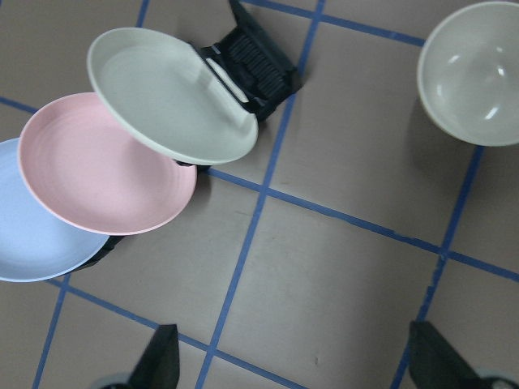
What's the camera depth reading for the blue plate at (42, 247)? No need to be exact.
Approx. 486mm
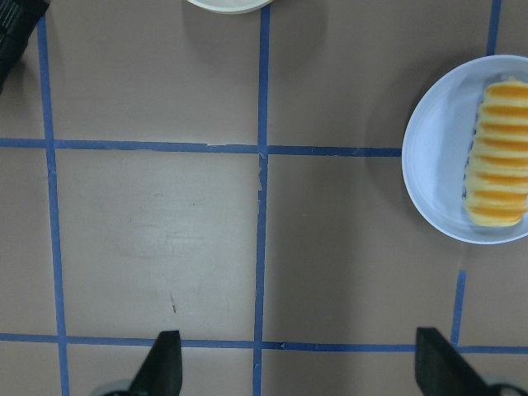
What's the camera depth reading for the bread at (496, 181)? No need to be exact.
Approx. 392mm
